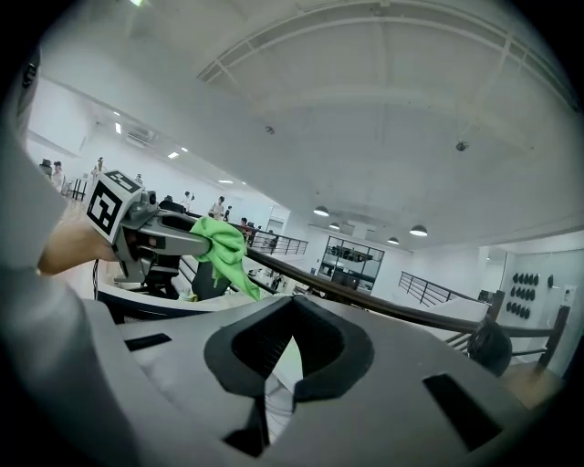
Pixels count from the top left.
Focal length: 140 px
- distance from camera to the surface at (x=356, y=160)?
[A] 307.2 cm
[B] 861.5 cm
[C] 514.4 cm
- A
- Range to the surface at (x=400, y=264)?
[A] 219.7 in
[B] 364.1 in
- A
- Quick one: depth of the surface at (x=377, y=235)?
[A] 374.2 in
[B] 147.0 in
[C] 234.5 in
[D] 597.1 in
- C
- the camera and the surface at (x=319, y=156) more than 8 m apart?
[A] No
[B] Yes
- A
